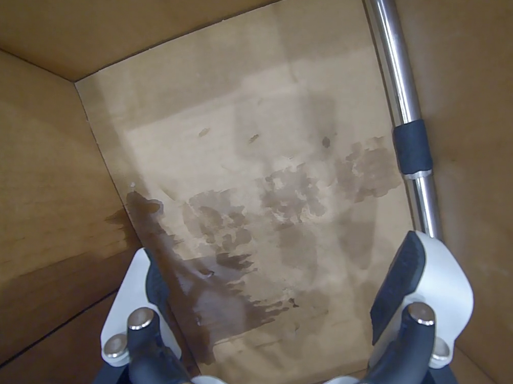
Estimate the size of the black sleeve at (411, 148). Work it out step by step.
Real size ≈ 3.4 cm
Edge pixels: (406, 123), (417, 173)
Size in the image = √((417 − 406)² + (173 − 123)²) = 51 px
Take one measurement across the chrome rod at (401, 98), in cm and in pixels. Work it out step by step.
Real size ≈ 1.8 cm
Edge pixels: (388, 101), (417, 95)
Size in the image = √((417 − 388)² + (101 − 95)²) = 30 px
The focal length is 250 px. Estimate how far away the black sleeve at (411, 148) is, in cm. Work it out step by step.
Depth = focal length × real size ÷ size in the image = 250 × 3.4 ÷ 51 = 16.7 cm
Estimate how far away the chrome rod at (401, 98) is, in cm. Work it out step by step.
Depth = focal length × real size ÷ size in the image = 250 × 1.8 ÷ 30 = 15.0 cm
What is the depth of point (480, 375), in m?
0.174
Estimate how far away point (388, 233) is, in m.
0.189
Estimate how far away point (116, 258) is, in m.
0.164
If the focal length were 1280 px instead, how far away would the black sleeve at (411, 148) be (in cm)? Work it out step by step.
Depth = focal length × real size ÷ size in the image = 1280 × 3.4 ÷ 51 = 85.3 cm
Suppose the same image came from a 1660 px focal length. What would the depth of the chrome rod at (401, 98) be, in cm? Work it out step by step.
Depth = focal length × real size ÷ size in the image = 1660 × 1.8 ÷ 30 = 99.6 cm
